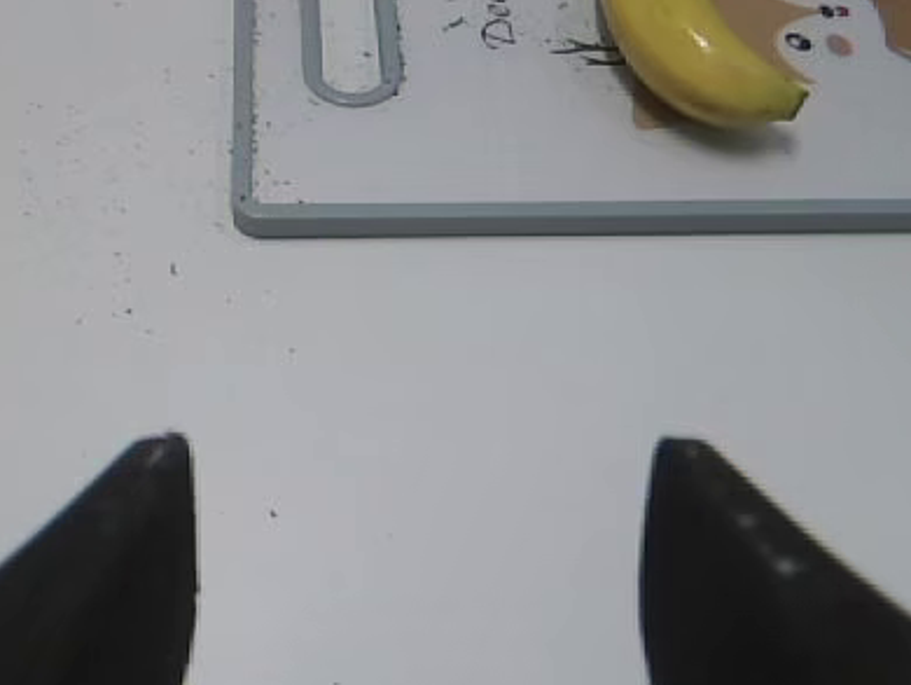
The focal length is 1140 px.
the plastic banana at [669, 31] lateral offset from jaws: right: 9.7 cm
the plastic banana at [669, 31] depth along approach from the gripper tips: 32.6 cm
